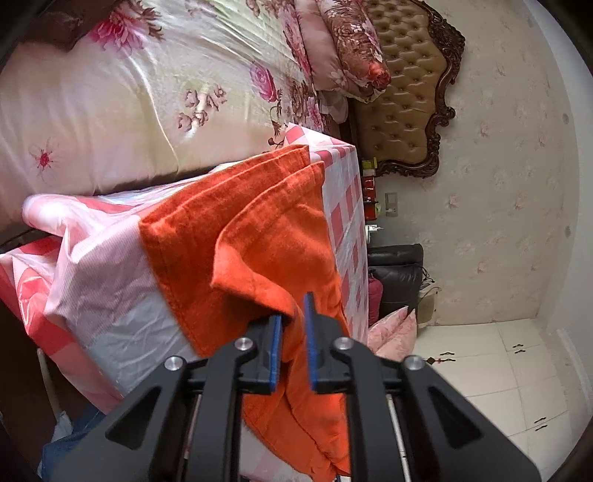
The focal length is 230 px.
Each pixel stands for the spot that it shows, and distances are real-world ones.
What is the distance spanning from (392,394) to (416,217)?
1.685 m

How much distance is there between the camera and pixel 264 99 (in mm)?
524

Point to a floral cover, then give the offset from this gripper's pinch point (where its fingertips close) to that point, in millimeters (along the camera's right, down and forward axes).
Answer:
(148, 93), offset (-215, -256, 98)

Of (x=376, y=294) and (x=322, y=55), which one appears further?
(x=376, y=294)

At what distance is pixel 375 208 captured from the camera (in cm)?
139.7

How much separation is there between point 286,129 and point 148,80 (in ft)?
1.581

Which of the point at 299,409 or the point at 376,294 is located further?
the point at 376,294

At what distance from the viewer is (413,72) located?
1.055 meters

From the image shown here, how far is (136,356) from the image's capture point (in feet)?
0.203

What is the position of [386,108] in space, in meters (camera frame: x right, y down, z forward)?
(0.604, -0.893, 1.235)

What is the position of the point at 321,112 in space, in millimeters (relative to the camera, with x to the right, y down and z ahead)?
(130, -653, 997)

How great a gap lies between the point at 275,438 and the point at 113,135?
38.0cm

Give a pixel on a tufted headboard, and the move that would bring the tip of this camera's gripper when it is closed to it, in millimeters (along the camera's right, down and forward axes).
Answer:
[408,93], offset (747, -1032, 1005)

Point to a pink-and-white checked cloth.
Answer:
(345, 208)

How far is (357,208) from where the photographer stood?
49.5 centimetres

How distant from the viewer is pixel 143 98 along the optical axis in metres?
0.225

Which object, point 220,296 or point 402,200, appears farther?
point 402,200

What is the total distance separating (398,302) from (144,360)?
150.5 centimetres

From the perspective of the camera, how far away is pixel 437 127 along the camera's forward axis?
3.956ft

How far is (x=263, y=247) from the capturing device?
0.415ft
